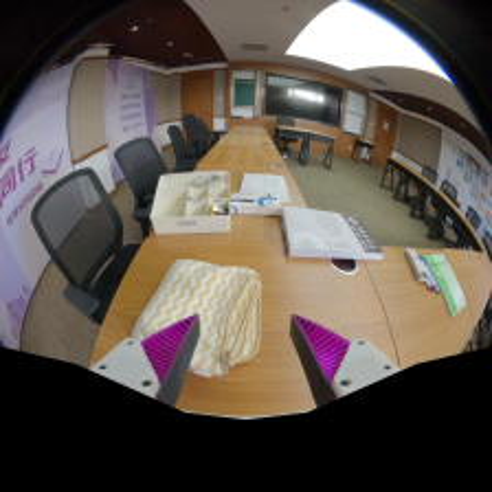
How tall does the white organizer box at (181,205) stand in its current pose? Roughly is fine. around 106 mm
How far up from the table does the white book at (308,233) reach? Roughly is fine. around 26 mm
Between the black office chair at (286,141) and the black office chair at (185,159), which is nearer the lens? the black office chair at (185,159)
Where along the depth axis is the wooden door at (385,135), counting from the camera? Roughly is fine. around 4316 mm
